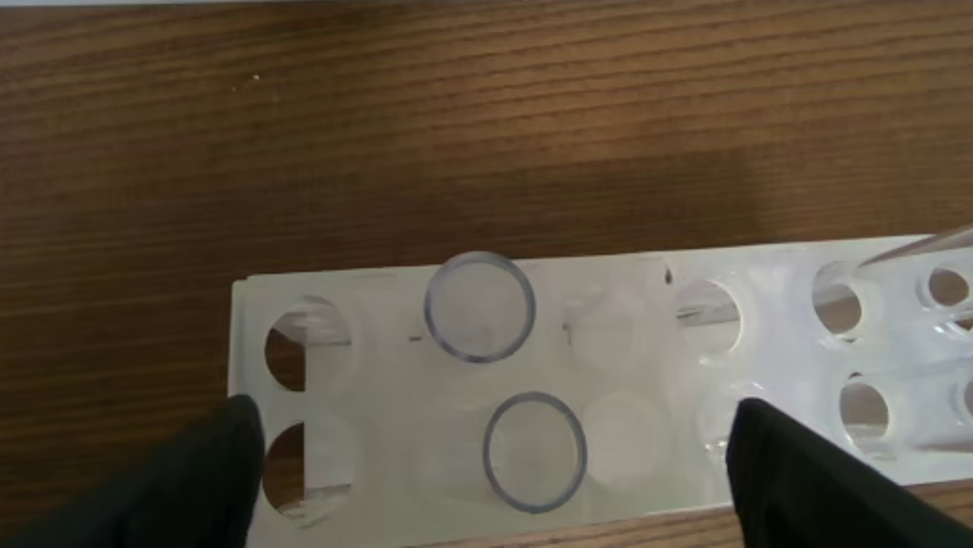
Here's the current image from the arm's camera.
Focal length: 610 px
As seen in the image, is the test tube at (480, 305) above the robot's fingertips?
Yes.
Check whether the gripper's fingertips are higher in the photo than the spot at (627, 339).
No.
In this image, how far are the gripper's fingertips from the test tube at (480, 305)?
It measures 39mm.
